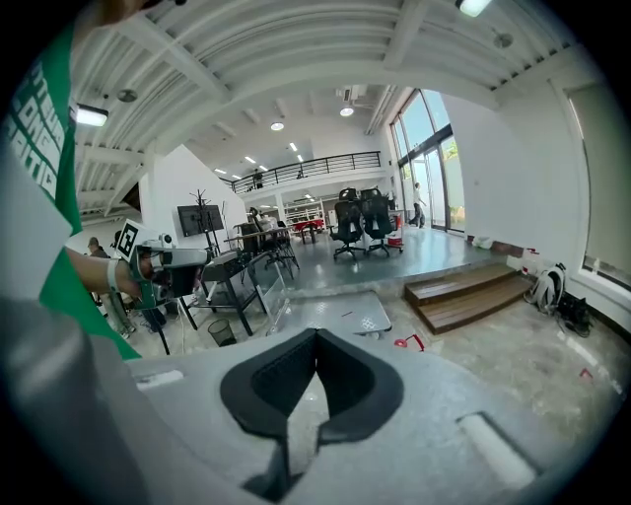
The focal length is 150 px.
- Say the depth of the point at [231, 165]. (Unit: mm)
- 6412 mm, roughly.
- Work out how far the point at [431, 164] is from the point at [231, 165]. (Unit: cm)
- Looks like 863.8 cm.
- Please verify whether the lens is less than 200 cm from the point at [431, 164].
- No
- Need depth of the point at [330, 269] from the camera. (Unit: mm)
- The depth is 2277 mm.
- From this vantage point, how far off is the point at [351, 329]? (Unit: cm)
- 115.5 cm or so.
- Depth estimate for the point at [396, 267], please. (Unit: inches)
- It's 75.0 in away.
